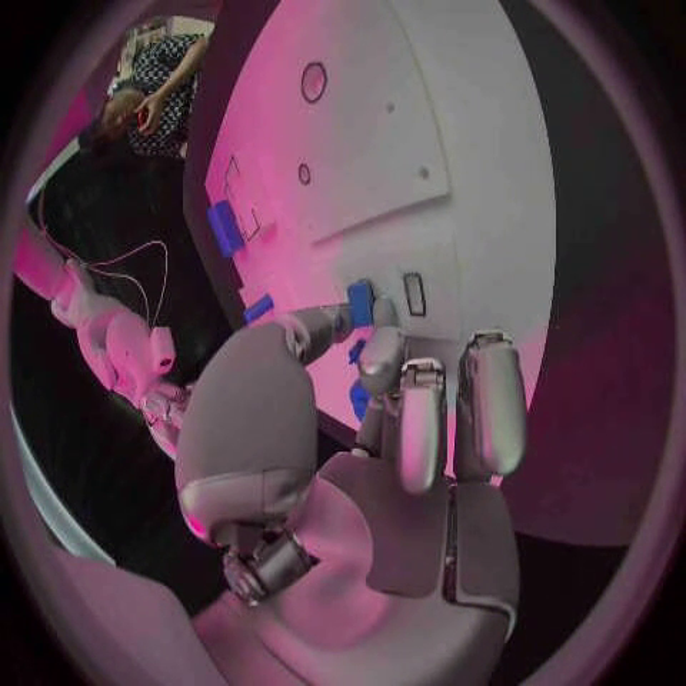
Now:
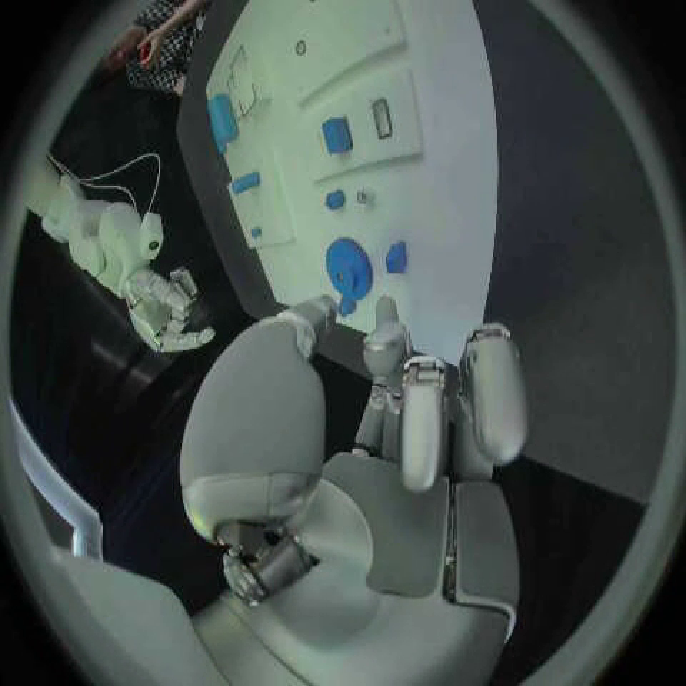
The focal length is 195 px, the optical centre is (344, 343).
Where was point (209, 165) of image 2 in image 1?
[218, 261]
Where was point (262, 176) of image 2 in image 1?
[275, 303]
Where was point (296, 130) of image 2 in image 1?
[309, 273]
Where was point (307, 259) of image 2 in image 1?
[330, 383]
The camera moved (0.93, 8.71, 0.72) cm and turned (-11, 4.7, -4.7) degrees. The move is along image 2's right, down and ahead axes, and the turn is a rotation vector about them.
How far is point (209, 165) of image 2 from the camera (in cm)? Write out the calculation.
Match in image 1: (218, 261)
Lens distortion: too large to triangulate
Estimated depth: about 31.0 cm
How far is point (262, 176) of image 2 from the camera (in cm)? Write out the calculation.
Match in image 1: (275, 303)
Lens distortion: too large to triangulate
Estimated depth: about 21.3 cm
